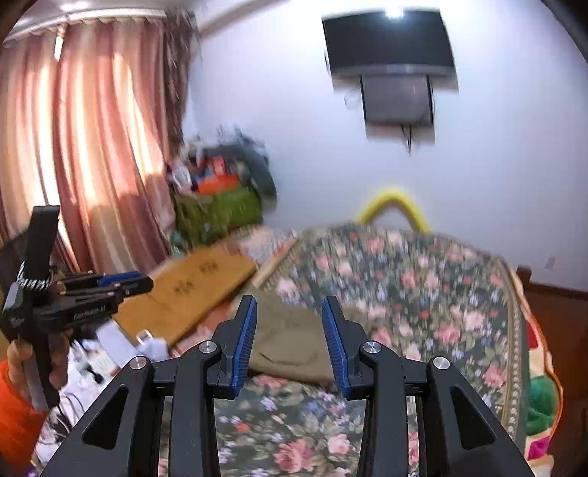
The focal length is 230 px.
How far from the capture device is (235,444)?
22.2cm

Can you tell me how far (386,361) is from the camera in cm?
6.9

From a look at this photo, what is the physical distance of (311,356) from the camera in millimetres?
355

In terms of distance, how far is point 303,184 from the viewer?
5.314 ft

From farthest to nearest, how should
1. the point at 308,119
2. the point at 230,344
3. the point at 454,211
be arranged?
the point at 308,119 → the point at 454,211 → the point at 230,344

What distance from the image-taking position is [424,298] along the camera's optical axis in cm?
52.4

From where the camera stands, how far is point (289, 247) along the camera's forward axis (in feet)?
2.708

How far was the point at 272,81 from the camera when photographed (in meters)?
1.379

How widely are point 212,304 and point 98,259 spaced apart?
42.88 inches

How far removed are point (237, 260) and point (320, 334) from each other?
539mm

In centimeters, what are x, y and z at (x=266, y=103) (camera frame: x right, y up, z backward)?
(-19.0, 96.7, -147.7)

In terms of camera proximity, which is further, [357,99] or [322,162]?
[322,162]

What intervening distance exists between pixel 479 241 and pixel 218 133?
2.024 metres

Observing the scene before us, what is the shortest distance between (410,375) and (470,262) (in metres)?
0.664

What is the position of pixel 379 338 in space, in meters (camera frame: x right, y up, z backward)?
(0.159, -0.182, -0.385)

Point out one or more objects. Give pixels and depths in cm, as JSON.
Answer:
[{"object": "tan board", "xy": [195, 294], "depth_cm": 69.5}, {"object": "pants", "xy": [294, 344], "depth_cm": 39.8}]

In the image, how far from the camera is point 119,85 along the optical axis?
1.115 metres
